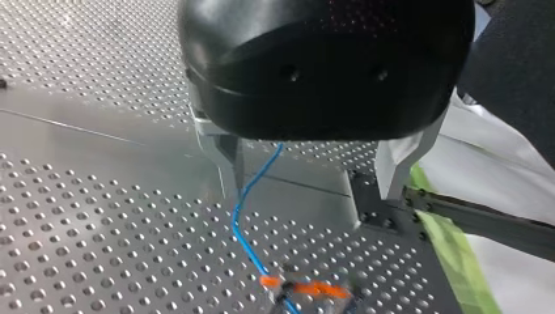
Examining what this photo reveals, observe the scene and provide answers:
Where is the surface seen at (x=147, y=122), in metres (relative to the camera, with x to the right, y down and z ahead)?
(-0.161, -0.056, 0.477)

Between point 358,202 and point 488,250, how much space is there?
0.545 feet

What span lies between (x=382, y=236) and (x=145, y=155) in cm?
27.5

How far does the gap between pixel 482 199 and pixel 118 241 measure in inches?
19.75

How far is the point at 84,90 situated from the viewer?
487 mm

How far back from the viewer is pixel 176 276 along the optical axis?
322mm

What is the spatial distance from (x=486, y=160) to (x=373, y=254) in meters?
0.416

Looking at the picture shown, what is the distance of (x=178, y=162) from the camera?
43.6cm

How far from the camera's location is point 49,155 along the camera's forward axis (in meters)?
0.385

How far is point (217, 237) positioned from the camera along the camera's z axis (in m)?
0.368

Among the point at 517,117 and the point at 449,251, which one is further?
the point at 517,117

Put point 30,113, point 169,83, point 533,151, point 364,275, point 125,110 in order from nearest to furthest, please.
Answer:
point 364,275, point 30,113, point 125,110, point 169,83, point 533,151

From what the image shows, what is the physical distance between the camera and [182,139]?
0.471 meters

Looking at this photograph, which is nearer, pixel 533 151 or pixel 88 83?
pixel 88 83

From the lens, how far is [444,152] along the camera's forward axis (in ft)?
2.213

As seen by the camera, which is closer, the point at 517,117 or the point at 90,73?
the point at 90,73

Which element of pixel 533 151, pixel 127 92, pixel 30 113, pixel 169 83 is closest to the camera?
pixel 30 113

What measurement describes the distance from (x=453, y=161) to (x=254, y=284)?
1.495ft

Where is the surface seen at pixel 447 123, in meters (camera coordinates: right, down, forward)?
(0.333, -0.092, 0.805)

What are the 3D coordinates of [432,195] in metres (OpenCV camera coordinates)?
(0.207, 0.036, 0.548)

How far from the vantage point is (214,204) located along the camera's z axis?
1.317ft

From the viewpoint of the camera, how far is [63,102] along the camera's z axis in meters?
0.457

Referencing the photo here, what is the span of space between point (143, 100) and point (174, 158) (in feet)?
0.400
